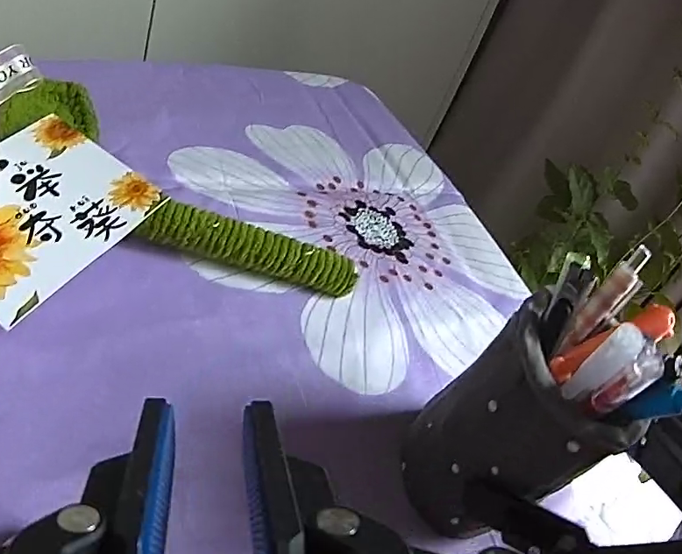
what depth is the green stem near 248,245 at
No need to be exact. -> 27 centimeters
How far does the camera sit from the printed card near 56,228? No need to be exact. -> 22 centimeters
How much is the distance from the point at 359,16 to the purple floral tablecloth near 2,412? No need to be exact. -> 69 centimeters
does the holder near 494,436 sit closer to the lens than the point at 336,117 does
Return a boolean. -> true
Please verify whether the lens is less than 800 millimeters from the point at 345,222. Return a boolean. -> true
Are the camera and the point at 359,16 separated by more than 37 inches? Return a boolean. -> false
